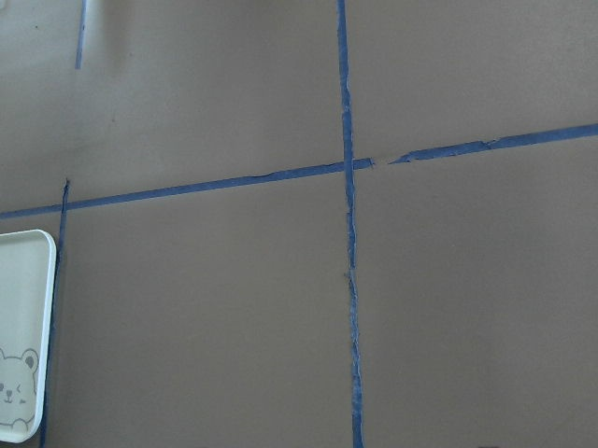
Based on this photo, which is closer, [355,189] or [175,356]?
[355,189]

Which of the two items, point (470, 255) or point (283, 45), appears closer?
point (470, 255)

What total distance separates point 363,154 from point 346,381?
217 millimetres

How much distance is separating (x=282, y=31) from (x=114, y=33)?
0.272 metres

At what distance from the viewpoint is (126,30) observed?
599 millimetres

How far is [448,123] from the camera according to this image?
40.2 centimetres

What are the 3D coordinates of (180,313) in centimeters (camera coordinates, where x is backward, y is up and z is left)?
(-48.1, -10.1, 13.3)

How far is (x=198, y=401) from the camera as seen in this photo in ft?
1.485

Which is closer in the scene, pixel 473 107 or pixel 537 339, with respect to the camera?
pixel 537 339

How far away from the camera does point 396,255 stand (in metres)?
0.399

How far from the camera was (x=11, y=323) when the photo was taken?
0.582m

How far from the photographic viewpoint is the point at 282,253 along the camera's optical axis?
44.5 cm

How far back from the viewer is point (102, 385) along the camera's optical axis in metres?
0.506

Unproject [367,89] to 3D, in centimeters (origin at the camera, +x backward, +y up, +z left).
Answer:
(-44.0, 13.6, -6.9)

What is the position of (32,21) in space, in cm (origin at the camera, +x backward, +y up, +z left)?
(-69.2, 32.5, 43.2)

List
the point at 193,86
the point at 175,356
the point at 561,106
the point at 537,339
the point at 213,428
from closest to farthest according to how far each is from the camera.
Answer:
the point at 537,339 < the point at 561,106 < the point at 213,428 < the point at 175,356 < the point at 193,86

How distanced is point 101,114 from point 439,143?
44.8cm

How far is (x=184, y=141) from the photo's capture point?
20.58 inches

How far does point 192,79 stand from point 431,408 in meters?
0.447

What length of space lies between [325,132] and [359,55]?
87 mm

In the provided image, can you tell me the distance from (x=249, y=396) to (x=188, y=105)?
1.127ft

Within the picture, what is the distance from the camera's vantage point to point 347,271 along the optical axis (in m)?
0.415

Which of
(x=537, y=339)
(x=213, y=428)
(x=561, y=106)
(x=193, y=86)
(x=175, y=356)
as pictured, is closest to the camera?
(x=537, y=339)
